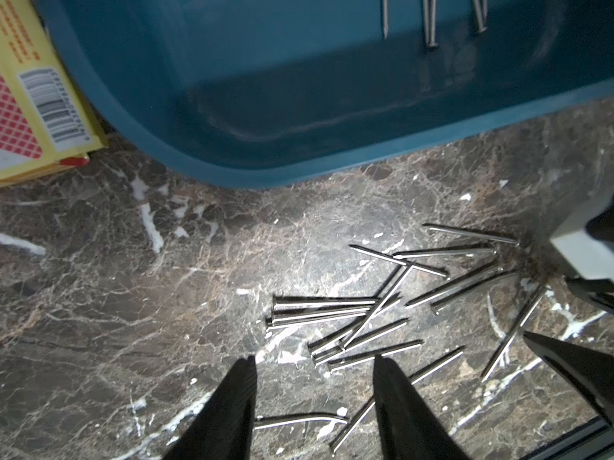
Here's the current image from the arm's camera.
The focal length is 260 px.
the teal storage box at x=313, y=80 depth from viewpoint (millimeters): 135
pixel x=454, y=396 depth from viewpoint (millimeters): 211
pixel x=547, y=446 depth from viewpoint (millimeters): 246
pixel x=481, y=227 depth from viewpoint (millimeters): 176
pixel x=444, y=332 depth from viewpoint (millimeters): 193
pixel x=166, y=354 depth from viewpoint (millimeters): 163
